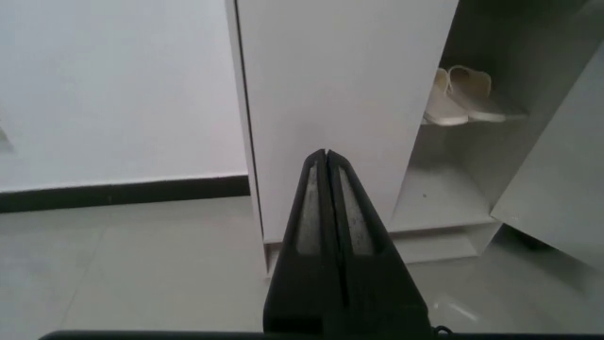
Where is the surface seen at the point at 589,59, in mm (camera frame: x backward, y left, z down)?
(-371, -353, -142)

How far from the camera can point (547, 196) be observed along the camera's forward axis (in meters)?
0.465

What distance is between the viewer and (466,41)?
55.8 centimetres

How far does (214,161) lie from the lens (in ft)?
2.213

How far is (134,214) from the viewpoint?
697mm

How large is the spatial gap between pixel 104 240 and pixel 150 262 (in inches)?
4.94

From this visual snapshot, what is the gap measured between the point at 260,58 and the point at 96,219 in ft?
1.995

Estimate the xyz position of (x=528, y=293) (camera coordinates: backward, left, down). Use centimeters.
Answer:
(-58.3, -43.8, 22.7)

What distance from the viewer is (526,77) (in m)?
0.466

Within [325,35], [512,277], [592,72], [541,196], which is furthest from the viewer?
[512,277]

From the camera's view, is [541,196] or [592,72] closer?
[592,72]

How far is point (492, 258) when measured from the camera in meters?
0.633

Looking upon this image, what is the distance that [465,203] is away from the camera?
0.574m

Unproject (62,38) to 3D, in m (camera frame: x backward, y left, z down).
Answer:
(-0.486, 0.378, -0.218)

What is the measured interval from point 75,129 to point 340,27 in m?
0.561

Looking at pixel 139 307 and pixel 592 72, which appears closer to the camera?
pixel 592 72

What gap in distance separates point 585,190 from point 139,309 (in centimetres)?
73.6

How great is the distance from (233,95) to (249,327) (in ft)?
1.366

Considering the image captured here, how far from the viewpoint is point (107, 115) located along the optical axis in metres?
0.578

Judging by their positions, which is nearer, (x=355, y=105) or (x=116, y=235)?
(x=355, y=105)

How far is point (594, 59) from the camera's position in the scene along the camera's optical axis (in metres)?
0.360

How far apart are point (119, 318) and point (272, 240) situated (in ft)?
1.037

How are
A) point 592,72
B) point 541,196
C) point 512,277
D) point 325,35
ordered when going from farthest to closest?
point 512,277, point 541,196, point 592,72, point 325,35
